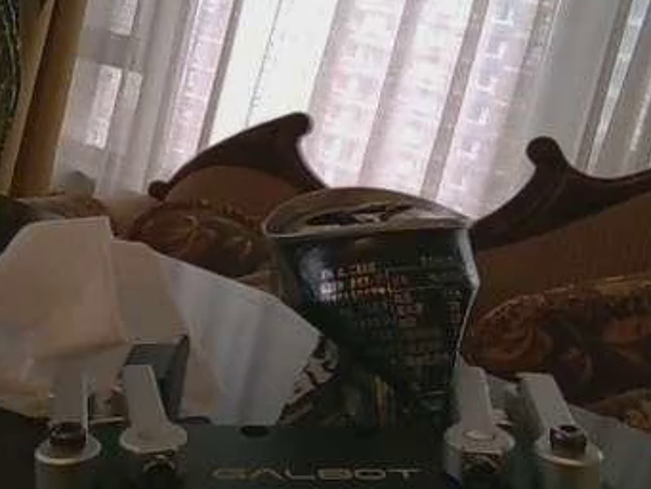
Relative to the camera, the surface at (182, 142) sits at a depth of 2.5m.
Of the surface at (388, 39) and the surface at (630, 373), the one nearer the lens is the surface at (630, 373).
Along the camera's viewing axis, the surface at (634, 111) is 2.1m out.
Of the two, the surface at (548, 60) and the surface at (161, 67), the one nearest the camera is the surface at (548, 60).
From where the picture was taken, the surface at (218, 167) is about 1.8m away.
The distance from the surface at (161, 67) to the surface at (388, 39) is 0.8m.
